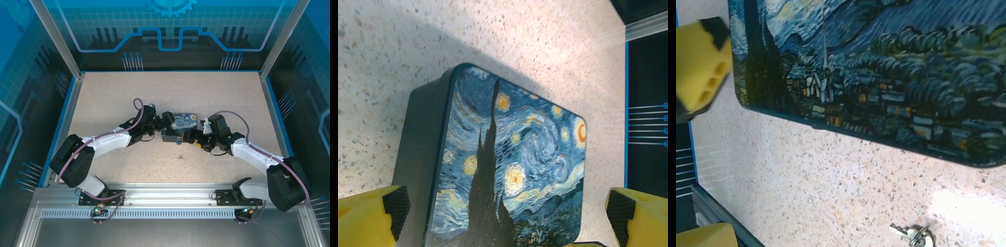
How far does the TCP still need to travel forward to reach the level of the keys near (x=921, y=237)? (Unit: m)
0.064
In the wrist camera image, does the gripper need to move up or down to point straight at the keys near (x=921, y=237)?
down
Compute the lateral displacement of the keys near (x=921, y=237) from the center of the fingertips. (Unit: m)
right: 0.032
